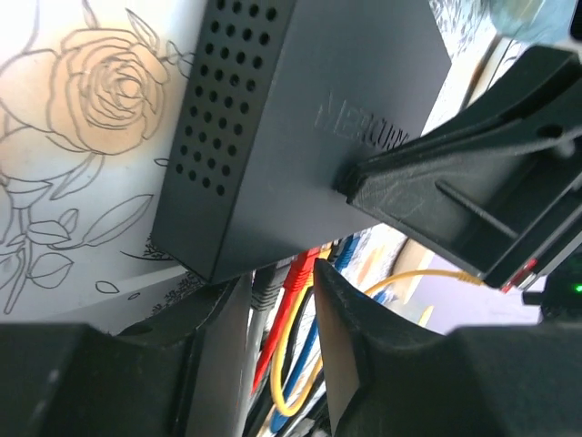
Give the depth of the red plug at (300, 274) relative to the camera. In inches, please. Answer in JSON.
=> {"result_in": 6.2}
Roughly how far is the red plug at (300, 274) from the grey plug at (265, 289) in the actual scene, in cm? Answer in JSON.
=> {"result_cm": 2.2}
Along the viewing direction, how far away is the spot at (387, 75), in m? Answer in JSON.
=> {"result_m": 0.131}
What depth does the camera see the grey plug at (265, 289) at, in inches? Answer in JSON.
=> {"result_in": 5.6}
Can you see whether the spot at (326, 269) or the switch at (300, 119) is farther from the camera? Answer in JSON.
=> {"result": "spot at (326, 269)"}
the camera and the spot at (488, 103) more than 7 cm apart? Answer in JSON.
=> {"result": true}
